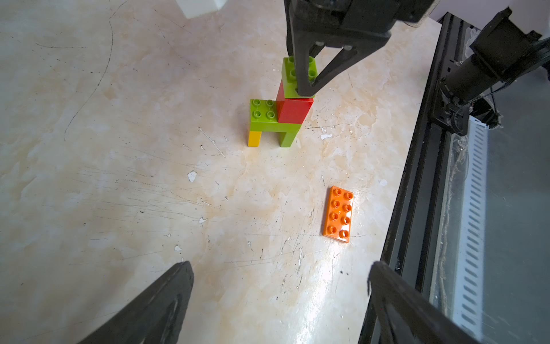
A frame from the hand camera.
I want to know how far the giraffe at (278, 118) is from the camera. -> ~22.3 cm.
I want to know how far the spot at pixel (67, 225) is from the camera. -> ~20.5 cm.
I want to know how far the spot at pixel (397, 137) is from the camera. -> ~33.0 cm.
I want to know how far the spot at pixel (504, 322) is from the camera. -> ~23.7 cm.
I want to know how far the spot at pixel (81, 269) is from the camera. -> ~19.3 cm.
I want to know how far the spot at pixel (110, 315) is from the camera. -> ~18.4 cm.
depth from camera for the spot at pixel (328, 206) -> ~25.4 cm.
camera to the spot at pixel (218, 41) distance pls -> ~34.7 cm.
